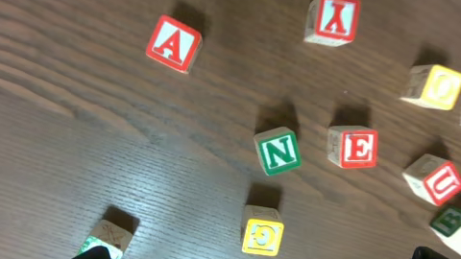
**If the yellow-faced cube located at 435,82 were moved halfway toward the red-lettered cube located at 175,43, would it then be left of the red-lettered cube located at 175,43 in the camera's view?**
no

**If you edit the photo so the green-faced cube located at 276,141 and the red-lettered cube located at 175,43 trade places, would the red-lettered cube located at 175,43 then be on the right or left of the green-faced cube located at 276,141?**
right

**Which has fewer pixel columns between it and the image's left edge: the yellow-faced cube located at 435,82 or the green-faced cube located at 276,141?**
the green-faced cube

**Which of the yellow-faced cube located at 435,82 or the red-lettered cube located at 175,43 leaves more empty space between itself and the bottom of the image?**
the red-lettered cube

